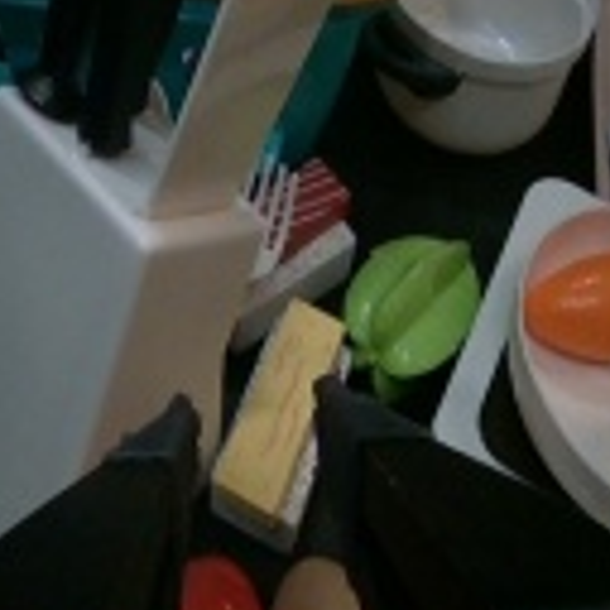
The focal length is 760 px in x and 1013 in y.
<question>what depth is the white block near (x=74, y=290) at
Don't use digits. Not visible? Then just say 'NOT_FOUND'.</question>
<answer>Nine inches.</answer>
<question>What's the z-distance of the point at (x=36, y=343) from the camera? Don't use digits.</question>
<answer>Nine inches.</answer>
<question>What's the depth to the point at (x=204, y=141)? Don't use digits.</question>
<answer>Nine inches.</answer>
